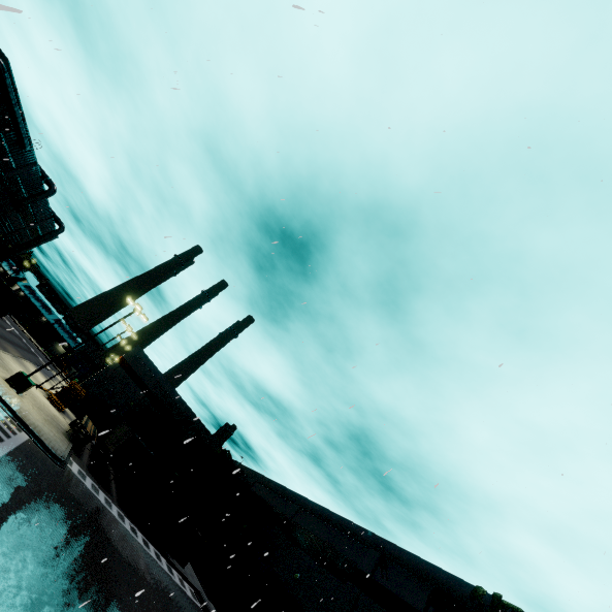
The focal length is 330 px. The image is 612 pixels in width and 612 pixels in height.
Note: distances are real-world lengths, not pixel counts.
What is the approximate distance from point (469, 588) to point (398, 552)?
4.98 meters

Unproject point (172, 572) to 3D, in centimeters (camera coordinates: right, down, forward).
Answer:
(-1016, 2033, 2481)

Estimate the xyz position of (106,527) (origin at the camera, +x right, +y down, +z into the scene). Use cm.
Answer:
(-1151, 1285, 1886)

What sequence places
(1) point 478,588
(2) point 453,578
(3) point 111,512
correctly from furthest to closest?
(3) point 111,512, (2) point 453,578, (1) point 478,588

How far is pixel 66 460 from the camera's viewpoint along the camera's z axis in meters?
22.1

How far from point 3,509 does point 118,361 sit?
38.0m

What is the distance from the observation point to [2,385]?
21462 millimetres

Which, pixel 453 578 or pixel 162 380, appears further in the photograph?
pixel 162 380

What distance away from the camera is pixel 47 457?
19.3m

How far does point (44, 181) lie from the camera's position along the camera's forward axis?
156 feet

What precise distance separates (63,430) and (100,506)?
33.0 feet

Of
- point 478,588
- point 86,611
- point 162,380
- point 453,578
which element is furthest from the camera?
point 162,380

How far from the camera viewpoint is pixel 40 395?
31.2 meters

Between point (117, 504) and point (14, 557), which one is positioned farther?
point (117, 504)

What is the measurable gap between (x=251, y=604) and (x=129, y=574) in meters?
14.0

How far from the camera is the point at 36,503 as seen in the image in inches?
521

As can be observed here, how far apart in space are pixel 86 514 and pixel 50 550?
291 inches

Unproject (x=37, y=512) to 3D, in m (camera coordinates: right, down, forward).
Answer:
(-10.41, 8.03, 12.68)

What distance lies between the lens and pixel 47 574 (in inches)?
396

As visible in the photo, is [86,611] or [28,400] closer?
[86,611]

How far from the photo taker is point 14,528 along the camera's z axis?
10406mm

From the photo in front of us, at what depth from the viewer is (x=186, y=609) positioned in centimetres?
2033

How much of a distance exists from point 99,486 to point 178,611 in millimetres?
11539
